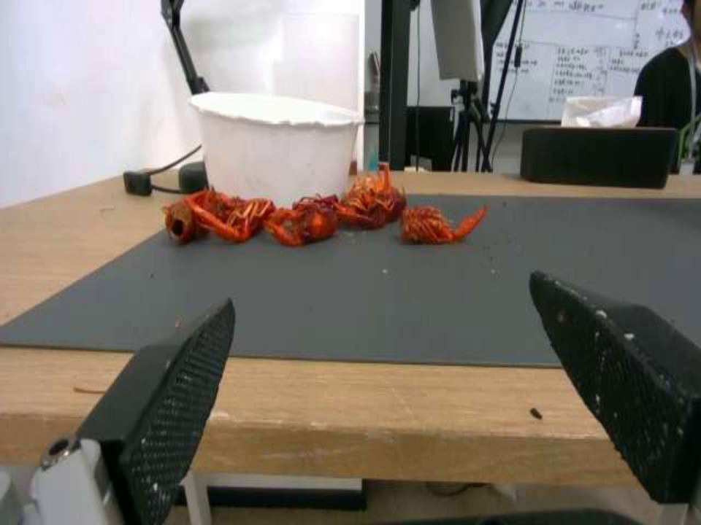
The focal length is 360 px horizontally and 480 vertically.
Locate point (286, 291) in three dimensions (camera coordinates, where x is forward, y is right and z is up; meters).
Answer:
(0.268, -0.047, -0.013)

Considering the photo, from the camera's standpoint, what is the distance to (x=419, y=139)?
101.80 inches

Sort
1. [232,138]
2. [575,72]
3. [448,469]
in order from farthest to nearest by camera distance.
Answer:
[575,72], [232,138], [448,469]

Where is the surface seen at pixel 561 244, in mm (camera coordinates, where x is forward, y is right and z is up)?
(362, 217, 18)

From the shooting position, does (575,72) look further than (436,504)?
Yes

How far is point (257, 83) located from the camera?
74.5 cm

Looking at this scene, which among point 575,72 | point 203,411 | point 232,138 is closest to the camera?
point 203,411

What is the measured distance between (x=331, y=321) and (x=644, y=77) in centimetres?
207.2

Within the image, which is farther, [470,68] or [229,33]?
[470,68]

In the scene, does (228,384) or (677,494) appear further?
(228,384)

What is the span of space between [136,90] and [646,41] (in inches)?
116.25

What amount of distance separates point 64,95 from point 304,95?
0.523m

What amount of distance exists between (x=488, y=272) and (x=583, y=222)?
22.5cm

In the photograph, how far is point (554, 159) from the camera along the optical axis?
2.147 ft

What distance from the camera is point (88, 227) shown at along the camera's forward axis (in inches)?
16.28

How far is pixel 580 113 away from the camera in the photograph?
0.676 metres

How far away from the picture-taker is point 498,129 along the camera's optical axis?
252.1cm

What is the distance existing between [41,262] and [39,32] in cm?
64.8

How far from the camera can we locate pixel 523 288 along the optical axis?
275mm

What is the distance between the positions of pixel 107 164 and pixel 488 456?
0.910 metres

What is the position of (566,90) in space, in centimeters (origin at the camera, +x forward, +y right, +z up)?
(236.9, 145.3, 89.3)

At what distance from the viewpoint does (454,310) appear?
0.805ft

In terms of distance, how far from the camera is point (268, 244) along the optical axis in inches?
13.97
